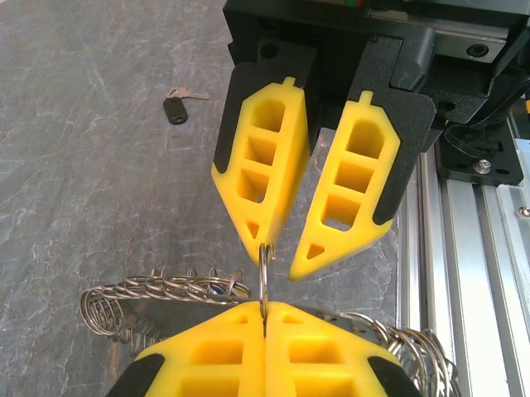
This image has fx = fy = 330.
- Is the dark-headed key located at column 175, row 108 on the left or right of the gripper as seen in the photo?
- Left
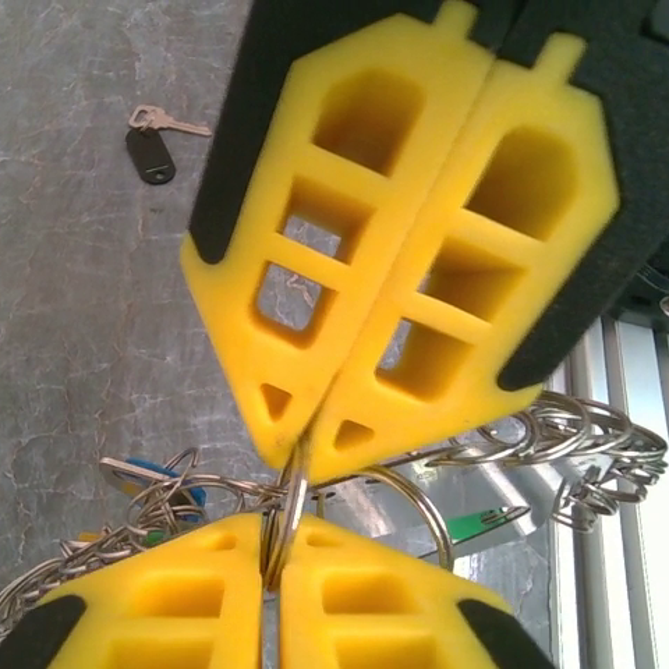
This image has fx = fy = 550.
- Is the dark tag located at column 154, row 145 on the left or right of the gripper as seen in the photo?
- Left
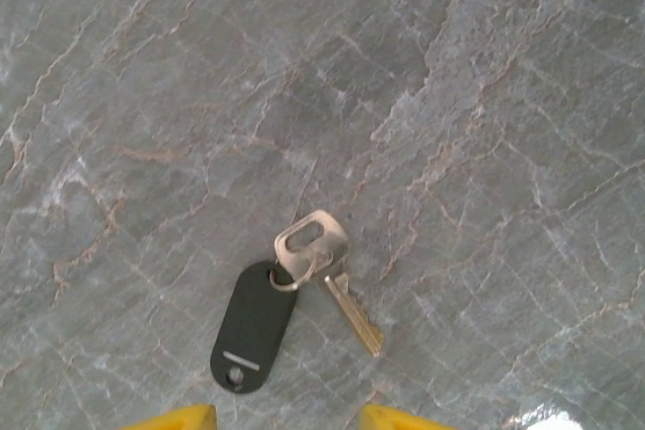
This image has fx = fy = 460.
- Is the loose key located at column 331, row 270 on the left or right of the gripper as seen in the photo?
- Right
